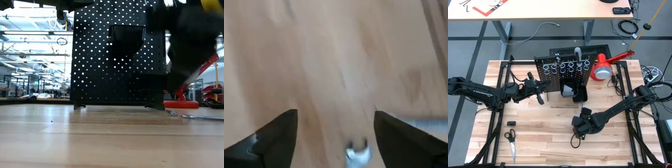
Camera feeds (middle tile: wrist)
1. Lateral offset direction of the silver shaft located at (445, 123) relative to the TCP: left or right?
right
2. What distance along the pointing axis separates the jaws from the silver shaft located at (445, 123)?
1.7 inches
